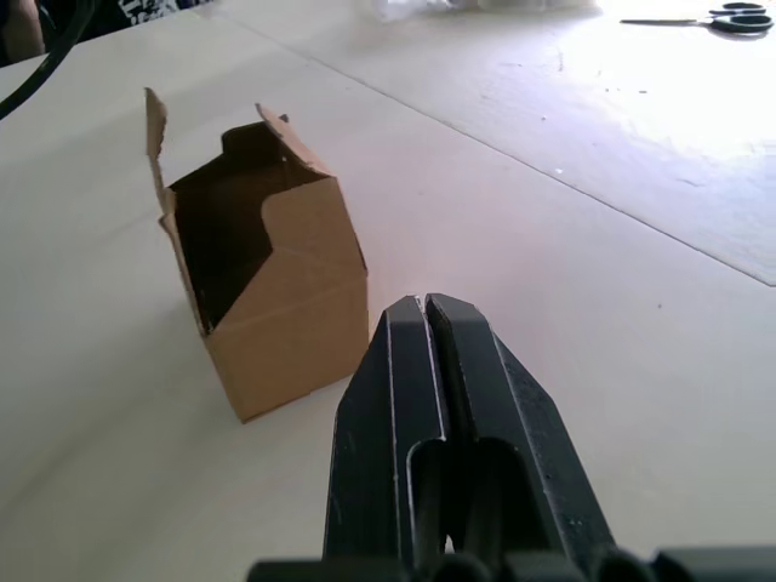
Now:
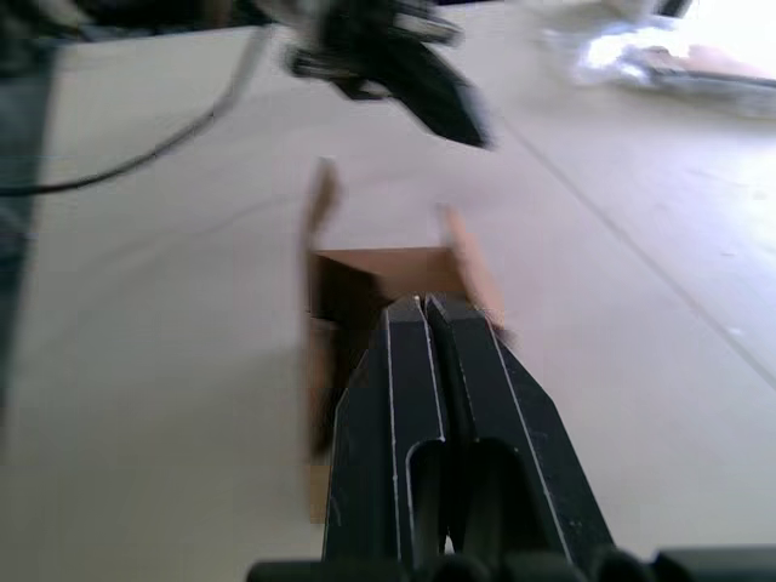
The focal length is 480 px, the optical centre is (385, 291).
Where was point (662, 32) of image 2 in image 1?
out of view
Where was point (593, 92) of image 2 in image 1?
[407, 24]
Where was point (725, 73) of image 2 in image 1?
out of view
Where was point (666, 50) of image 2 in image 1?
out of view
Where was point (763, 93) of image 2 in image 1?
out of view
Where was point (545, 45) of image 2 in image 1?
out of view
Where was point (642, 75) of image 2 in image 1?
out of view
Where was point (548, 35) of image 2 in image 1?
out of view
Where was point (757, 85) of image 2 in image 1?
out of view
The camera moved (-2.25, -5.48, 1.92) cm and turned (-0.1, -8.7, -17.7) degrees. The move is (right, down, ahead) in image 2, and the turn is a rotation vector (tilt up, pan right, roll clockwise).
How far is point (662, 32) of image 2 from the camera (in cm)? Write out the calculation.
Same point in image 1: out of view, so can't triangulate
Depth by eye ≈ 49.8 cm
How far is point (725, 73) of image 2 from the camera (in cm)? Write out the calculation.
Same point in image 1: out of view, so can't triangulate
Depth by eye ≈ 43.6 cm
